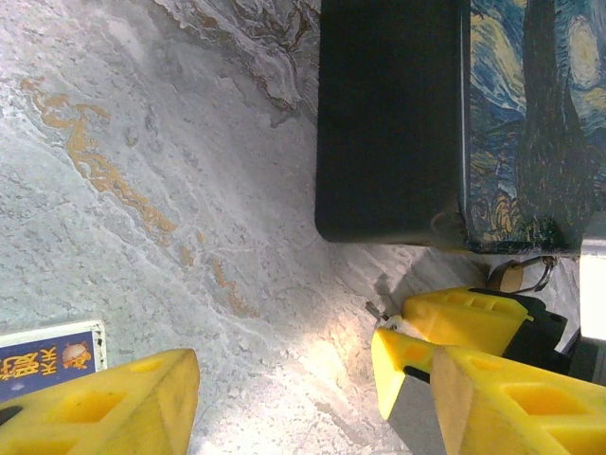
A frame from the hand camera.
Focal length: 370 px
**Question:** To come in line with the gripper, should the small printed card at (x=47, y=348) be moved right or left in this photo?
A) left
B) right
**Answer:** B

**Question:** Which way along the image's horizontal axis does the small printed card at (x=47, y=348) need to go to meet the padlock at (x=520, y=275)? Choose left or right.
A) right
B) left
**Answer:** A

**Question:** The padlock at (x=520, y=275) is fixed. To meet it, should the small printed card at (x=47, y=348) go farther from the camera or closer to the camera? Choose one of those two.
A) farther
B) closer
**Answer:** A

